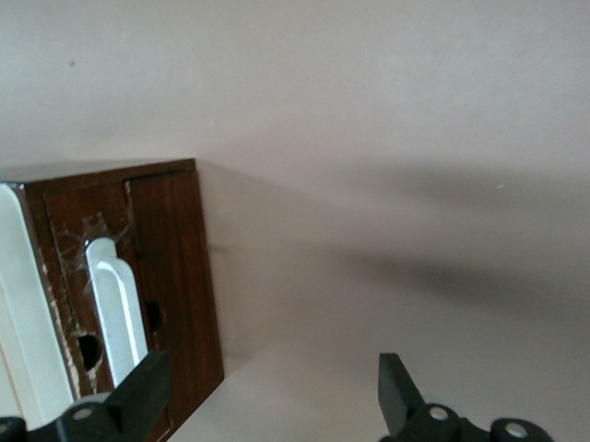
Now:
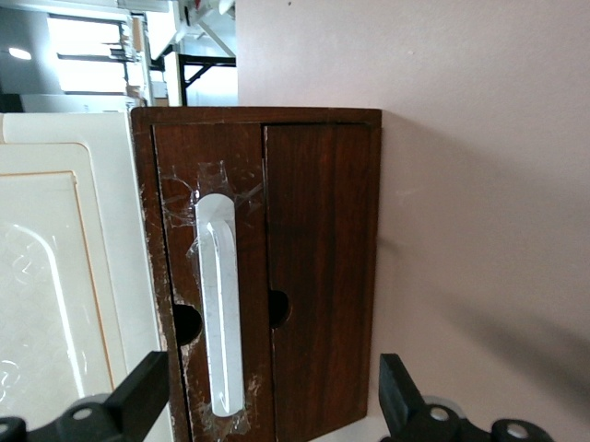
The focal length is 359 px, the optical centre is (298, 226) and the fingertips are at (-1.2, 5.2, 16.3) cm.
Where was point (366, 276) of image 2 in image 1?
[206, 275]
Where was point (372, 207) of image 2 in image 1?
[201, 225]
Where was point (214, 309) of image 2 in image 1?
[113, 329]
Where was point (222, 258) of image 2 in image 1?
[126, 283]
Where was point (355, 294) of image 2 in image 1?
[202, 289]
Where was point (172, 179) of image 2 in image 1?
[65, 234]
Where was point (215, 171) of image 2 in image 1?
[95, 222]
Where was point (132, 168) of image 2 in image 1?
[24, 232]
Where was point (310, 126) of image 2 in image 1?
[155, 177]
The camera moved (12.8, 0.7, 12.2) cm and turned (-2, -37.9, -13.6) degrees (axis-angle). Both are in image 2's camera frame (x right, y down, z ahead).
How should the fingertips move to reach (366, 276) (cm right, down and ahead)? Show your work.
In image 1: (206, 275)
Lens distortion: small
With the camera's turn undone = (206, 275) rotated by (2, 37.9, 13.6) degrees = (443, 270)
Parallax in x = 443 - 366 = 77 px
Pixels from centre = 443 - 298 = 145 px
Depth = (focal length · move right - pixels from centre · move ahead) / parallax = (359 · 12.8 - 145 · 12.2) / 77 = (4595.2 - 1769) / 77 = 2826.2 / 77 = 36.7 cm
Right of the camera = (x - centre x) · depth / focal length = (366 - 298) · 36.7 / 359 = 7.0 cm
Down from the camera = (y - centre y) · depth / focal length = (276 - 226) · 36.7 / 359 = 5.1 cm
Offset = (right, down, depth) - fingertips = (7.0, 5.1, 36.7) - (-1.2, 5.2, 16.3) = (8.2, -0.1, 20.4) cm
Between the fingers? no
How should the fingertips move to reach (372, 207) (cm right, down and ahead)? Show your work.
In image 1: (201, 225)
Lens distortion: small
With the camera's turn undone = (201, 225) rotated by (2, 37.9, 13.6) degrees = (451, 218)
Parallax in x = 451 - 372 = 79 px
Pixels from centre = 451 - 298 = 153 px
Depth = (focal length · move right - pixels from centre · move ahead) / parallax = (359 · 12.8 - 153 · 12.2) / 79 = (4595.2 - 1866.6) / 79 = 2728.6 / 79 = 34.5 cm
Right of the camera = (x - centre x) · depth / focal length = (372 - 298) · 34.5 / 359 = 7.1 cm
Down from the camera = (y - centre y) · depth / focal length = (207 - 226) · 34.5 / 359 = -1.8 cm
Offset = (right, down, depth) - fingertips = (7.1, -1.8, 34.5) - (-1.2, 5.2, 16.3) = (8.3, -7.0, 18.2) cm
Between the fingers? no
